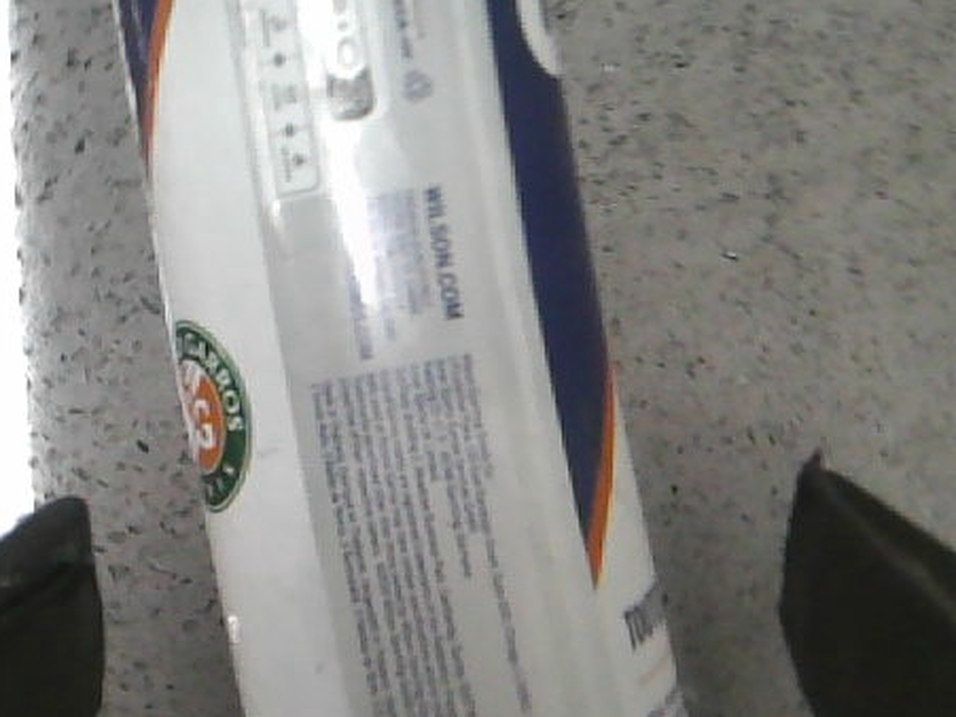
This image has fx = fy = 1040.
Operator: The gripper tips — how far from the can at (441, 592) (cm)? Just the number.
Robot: 1.3
